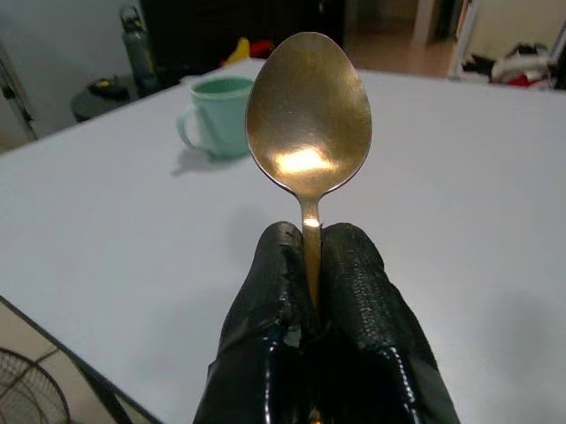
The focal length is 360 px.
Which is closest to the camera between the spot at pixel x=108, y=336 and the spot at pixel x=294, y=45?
The spot at pixel x=294, y=45.

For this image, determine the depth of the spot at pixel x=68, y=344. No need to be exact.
Around 23 cm.

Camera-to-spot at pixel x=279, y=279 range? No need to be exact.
Around 7 cm.

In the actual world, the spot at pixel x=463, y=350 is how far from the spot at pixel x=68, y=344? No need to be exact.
Around 25 cm.

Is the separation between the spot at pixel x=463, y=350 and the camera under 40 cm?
Yes.

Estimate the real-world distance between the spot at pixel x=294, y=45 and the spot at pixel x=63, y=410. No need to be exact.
Around 96 cm.

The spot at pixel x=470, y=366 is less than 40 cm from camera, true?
Yes.

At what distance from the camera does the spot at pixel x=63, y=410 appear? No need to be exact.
Around 79 cm.

